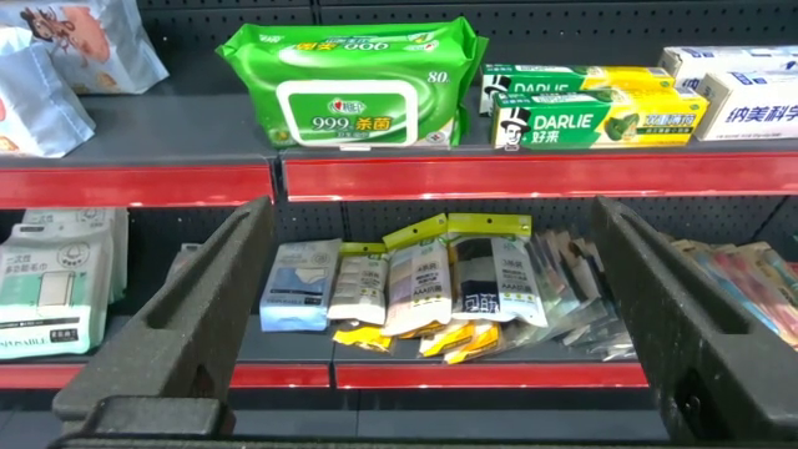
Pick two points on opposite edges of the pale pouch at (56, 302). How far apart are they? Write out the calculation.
Real span ≈ 23.9 cm
Endpoints: (56, 223), (56, 353)
Span in pixels = 353 − 223 = 130 px
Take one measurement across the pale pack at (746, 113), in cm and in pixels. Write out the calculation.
Real span ≈ 6.5 cm
Endpoints: (746, 73), (747, 139)
Span in pixels = √((747 − 746)² + (139 − 73)²) = 66 px
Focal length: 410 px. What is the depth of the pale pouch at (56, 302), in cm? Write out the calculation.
Distance = focal length × real span ÷ span in pixels = 410 × 23.9 ÷ 130 = 75.4 cm
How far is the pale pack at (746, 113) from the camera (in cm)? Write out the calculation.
Distance = focal length × real span ÷ span in pixels = 410 × 6.5 ÷ 66 = 40.4 cm
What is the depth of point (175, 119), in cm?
45.6
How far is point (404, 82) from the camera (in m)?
0.317
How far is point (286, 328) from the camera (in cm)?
72.7
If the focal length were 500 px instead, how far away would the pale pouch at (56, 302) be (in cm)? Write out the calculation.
Distance = focal length × real span ÷ span in pixels = 500 × 23.9 ÷ 130 = 91.9 cm
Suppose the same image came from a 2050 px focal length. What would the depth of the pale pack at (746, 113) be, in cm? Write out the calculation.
Distance = focal length × real span ÷ span in pixels = 2050 × 6.5 ÷ 66 = 201.9 cm
